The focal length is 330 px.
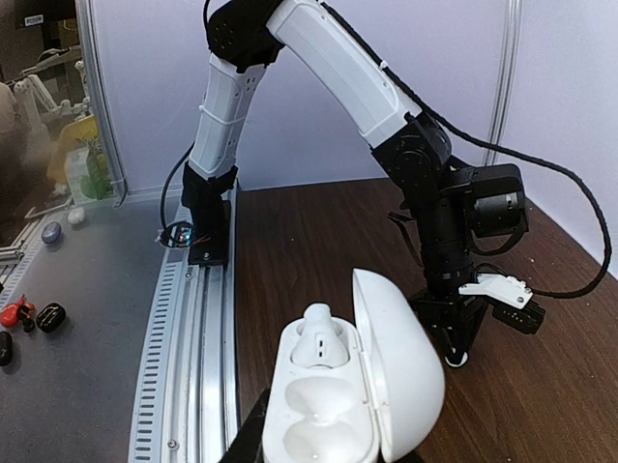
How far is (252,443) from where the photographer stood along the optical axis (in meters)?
0.06

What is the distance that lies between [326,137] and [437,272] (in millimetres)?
503

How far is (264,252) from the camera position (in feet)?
1.81

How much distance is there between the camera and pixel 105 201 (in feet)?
2.33

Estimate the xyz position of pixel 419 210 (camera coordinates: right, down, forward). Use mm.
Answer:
(113, -22, 323)

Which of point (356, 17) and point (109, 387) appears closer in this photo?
point (109, 387)

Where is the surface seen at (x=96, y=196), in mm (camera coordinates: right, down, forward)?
(-539, -87, 708)

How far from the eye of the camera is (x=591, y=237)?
52.7 cm

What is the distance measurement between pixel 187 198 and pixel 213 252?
4.00 inches

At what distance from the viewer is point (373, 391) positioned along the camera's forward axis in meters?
0.07

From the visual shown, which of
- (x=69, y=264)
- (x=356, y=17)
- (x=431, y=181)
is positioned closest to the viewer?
(x=431, y=181)

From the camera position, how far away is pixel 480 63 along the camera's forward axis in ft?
2.29

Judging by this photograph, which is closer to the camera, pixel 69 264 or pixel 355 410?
pixel 355 410

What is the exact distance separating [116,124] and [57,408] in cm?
59.8

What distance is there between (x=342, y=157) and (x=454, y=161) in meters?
0.47

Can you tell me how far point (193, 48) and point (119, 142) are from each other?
0.28m

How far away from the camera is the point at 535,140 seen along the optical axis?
26.48 inches

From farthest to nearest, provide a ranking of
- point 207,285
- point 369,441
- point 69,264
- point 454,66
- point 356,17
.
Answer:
point 454,66, point 356,17, point 69,264, point 207,285, point 369,441

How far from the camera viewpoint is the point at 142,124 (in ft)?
2.15

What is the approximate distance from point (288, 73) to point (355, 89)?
42.0 cm

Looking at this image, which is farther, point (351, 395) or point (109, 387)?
point (109, 387)

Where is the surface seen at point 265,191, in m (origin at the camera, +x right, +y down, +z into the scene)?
(-0.097, -0.088, 0.726)

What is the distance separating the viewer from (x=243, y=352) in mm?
390
